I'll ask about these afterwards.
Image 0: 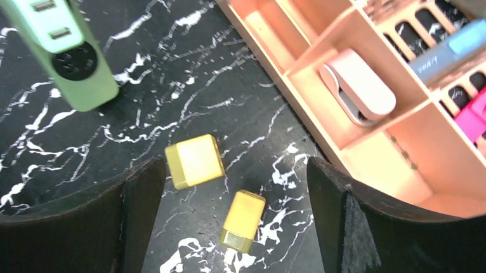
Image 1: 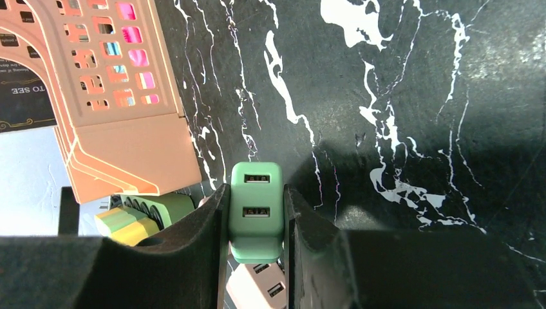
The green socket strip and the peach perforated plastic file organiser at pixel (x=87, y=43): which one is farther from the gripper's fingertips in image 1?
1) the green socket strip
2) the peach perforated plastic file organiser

2)

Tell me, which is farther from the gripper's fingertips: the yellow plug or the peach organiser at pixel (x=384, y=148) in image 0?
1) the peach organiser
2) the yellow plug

1)

